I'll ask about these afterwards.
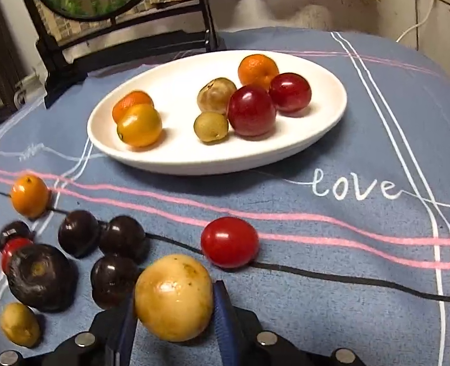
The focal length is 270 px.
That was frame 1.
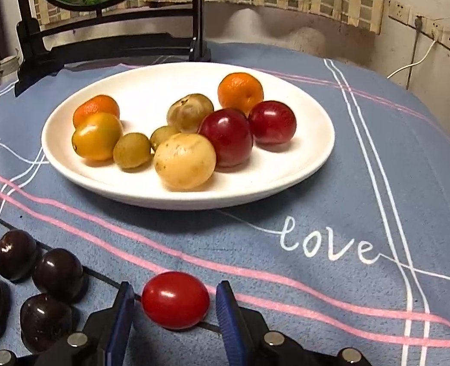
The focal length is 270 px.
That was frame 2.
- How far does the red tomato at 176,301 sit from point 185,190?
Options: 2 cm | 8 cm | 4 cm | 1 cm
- 8 cm
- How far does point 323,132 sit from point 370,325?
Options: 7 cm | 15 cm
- 15 cm
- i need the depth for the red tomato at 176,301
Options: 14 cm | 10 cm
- 10 cm
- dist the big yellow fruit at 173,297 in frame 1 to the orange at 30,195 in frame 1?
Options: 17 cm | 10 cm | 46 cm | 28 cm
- 17 cm
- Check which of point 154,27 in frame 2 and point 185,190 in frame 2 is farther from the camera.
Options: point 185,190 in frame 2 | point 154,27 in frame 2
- point 154,27 in frame 2
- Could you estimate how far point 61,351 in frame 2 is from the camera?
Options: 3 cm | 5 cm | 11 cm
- 5 cm
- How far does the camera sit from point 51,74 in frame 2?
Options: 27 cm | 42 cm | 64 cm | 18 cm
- 42 cm
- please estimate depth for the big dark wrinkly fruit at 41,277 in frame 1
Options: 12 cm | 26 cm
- 12 cm
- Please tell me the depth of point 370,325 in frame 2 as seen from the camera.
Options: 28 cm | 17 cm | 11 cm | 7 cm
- 11 cm
